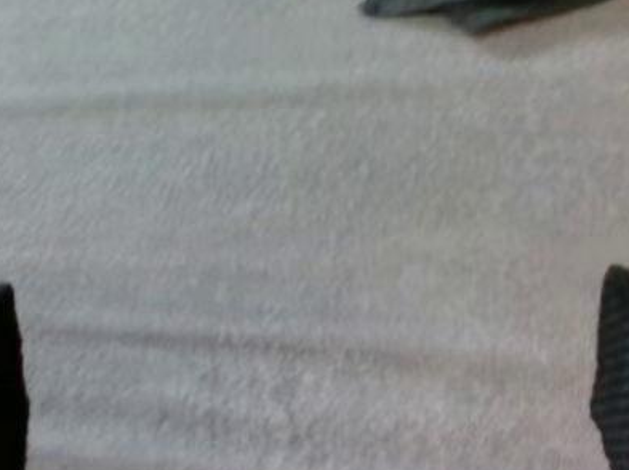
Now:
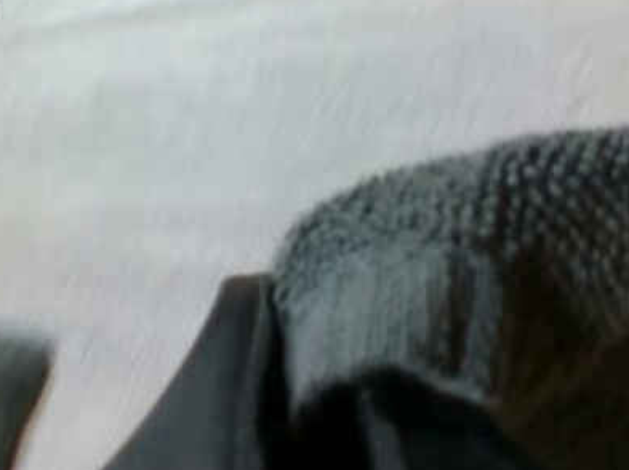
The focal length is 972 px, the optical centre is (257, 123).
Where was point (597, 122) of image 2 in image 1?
out of view
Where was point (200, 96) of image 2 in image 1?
out of view
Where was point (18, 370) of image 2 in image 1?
out of view
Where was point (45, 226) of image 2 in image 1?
out of view
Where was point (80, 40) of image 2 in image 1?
out of view
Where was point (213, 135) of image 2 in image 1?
out of view
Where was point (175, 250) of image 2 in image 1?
out of view
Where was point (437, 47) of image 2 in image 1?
out of view
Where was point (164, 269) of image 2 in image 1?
out of view
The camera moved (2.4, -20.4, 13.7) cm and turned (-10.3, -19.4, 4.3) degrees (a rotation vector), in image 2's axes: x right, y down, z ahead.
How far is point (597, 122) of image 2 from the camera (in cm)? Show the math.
Match in image 1: out of view, so can't triangulate
Estimated depth: about 44.8 cm
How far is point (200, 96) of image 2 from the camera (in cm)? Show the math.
Match in image 1: out of view, so can't triangulate
Estimated depth: about 61.5 cm
